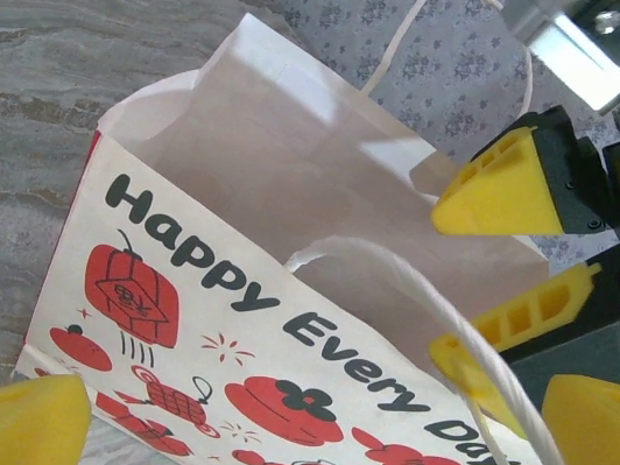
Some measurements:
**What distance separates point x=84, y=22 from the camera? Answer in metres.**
The depth is 0.505 metres.

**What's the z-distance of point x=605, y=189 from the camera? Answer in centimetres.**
Point x=605, y=189 sits about 20.7 centimetres away.

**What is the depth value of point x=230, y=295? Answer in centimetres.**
I'd say 16.8 centimetres.

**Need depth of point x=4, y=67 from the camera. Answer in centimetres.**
Point x=4, y=67 sits about 42.2 centimetres away.

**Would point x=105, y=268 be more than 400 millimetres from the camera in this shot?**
no

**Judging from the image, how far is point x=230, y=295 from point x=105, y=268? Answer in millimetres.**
Around 56 millimetres, point to point.

